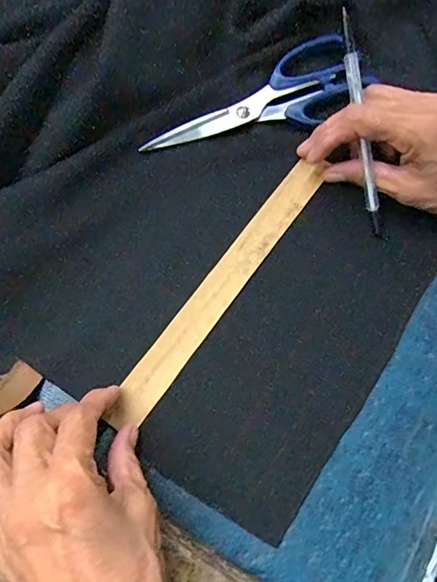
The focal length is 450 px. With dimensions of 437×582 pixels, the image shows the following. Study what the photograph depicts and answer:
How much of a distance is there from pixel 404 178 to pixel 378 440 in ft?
0.561

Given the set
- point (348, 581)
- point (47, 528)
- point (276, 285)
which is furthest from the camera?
point (276, 285)

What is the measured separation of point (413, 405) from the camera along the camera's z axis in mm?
291

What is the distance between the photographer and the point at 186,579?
0.780 feet

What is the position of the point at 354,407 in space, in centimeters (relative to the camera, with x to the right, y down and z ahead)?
(8.8, 7.5, 29.3)

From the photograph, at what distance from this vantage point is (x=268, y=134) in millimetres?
346

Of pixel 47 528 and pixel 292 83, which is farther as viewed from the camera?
pixel 292 83

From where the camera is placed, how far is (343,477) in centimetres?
27.9

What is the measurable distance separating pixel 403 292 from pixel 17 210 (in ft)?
0.921

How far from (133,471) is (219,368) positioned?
8.7 centimetres

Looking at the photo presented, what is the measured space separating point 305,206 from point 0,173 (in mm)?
221

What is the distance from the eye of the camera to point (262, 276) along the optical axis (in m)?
0.322

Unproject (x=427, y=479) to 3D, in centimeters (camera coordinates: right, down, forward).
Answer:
(12.8, 11.5, 27.7)

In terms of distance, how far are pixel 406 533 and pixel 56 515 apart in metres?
0.201

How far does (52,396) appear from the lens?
0.947 ft

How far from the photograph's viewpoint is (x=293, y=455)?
285 mm

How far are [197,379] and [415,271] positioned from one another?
0.559 feet

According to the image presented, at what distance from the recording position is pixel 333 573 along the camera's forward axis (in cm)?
26.3

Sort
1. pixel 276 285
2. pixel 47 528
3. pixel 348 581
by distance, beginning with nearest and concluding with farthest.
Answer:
pixel 47 528
pixel 348 581
pixel 276 285

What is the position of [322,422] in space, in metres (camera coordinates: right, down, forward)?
(0.067, 0.085, 0.292)

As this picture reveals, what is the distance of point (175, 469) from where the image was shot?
0.280 meters

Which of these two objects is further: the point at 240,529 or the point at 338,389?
the point at 338,389

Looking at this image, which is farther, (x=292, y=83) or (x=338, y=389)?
(x=292, y=83)
